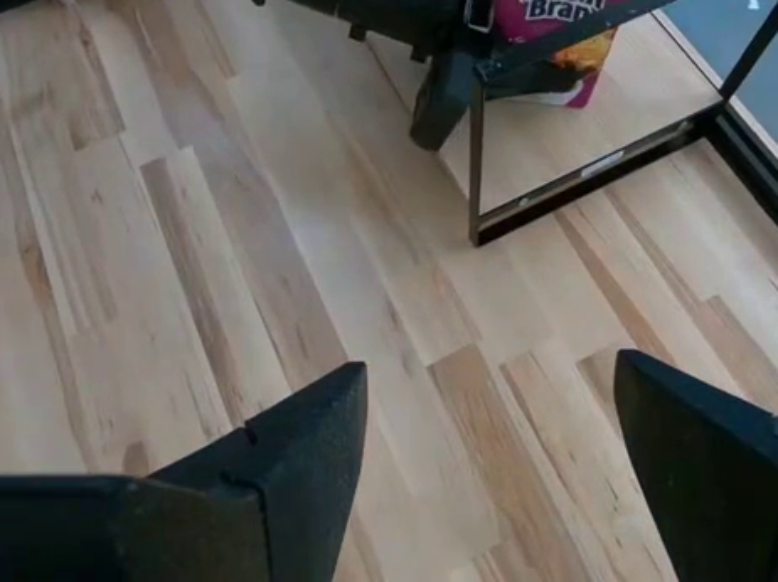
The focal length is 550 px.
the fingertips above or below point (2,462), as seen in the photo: Above
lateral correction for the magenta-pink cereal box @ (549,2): Right
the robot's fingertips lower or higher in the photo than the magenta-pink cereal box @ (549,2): Lower
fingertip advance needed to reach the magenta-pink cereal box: 26.8 cm
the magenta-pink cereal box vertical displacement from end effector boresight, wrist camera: Up 9.7 cm
